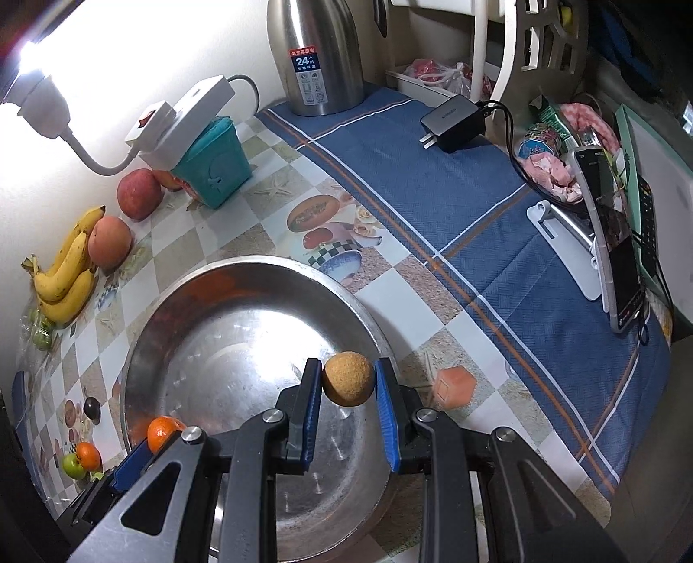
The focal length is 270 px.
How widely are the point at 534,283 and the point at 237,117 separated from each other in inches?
19.19

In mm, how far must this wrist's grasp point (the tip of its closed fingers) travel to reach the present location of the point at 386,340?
36

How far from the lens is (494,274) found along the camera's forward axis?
19.4 cm

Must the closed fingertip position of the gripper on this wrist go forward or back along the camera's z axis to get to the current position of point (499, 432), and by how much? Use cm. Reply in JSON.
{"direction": "back", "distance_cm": 6.5}

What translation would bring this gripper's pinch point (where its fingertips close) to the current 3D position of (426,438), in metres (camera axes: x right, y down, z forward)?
(0.024, 0.007, -0.058)

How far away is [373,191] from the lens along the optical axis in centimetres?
24.6

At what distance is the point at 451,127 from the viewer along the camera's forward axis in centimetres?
22.8

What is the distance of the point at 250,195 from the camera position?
27.1 centimetres

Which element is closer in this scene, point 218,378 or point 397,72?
point 218,378

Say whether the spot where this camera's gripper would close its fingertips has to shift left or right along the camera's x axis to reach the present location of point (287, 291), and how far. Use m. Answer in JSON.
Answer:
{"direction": "left", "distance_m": 0.044}

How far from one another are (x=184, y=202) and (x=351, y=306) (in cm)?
28.8

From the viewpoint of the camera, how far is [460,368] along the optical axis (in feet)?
0.56

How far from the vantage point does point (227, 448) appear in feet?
0.21

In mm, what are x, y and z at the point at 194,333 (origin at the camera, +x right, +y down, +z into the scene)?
(-133, 32, 207)

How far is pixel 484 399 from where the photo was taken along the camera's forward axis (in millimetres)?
157

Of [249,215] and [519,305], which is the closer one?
[519,305]

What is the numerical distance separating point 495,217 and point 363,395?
20.9 centimetres

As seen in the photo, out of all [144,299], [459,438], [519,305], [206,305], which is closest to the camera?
[459,438]

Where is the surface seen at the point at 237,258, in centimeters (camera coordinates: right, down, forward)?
(-8.5, -3.1, 19.4)

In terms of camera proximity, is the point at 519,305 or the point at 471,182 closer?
the point at 519,305

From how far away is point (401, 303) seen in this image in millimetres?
195

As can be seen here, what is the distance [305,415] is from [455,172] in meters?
0.27

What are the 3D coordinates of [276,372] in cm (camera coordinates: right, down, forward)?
(-5.2, 5.6, 18.8)

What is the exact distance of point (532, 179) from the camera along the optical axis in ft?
0.71

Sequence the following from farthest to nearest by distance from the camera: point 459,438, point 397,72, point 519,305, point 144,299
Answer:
point 397,72 > point 144,299 > point 519,305 > point 459,438

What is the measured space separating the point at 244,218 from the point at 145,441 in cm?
23.4

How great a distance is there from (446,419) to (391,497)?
0.09 m
